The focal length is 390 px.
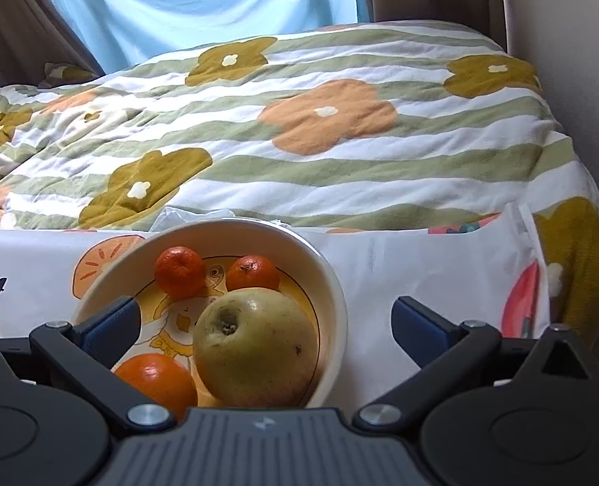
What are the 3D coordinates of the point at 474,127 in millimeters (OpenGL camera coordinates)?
(321, 200, -645)

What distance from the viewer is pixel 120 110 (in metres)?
1.003

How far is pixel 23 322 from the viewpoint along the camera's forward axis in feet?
1.009

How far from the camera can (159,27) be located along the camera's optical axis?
54.18 inches

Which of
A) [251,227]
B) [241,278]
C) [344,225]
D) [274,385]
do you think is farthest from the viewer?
[344,225]

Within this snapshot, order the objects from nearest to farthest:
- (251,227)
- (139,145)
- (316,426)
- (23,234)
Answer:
(316,426) < (251,227) < (23,234) < (139,145)

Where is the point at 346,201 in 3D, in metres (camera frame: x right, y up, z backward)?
(0.072, 0.062, -0.601)

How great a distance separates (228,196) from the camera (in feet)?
2.140

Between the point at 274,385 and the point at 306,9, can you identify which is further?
the point at 306,9

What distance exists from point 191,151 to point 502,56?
776mm

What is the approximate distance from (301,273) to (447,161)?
44.3 centimetres

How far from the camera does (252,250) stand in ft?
0.978

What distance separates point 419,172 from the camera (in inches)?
23.98

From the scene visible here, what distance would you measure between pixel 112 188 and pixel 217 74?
0.476 metres

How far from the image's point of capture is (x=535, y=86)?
700 mm

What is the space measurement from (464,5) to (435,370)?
139.9 centimetres

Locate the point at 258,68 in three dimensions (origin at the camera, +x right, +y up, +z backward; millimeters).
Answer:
(-103, 465, -980)

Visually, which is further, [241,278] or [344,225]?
[344,225]

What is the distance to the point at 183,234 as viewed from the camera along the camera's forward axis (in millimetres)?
303

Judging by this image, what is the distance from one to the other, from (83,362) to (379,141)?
68.2cm

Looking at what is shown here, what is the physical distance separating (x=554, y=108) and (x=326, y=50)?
66.0 cm

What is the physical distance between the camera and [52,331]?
8.1 centimetres

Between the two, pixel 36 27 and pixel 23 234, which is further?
pixel 36 27
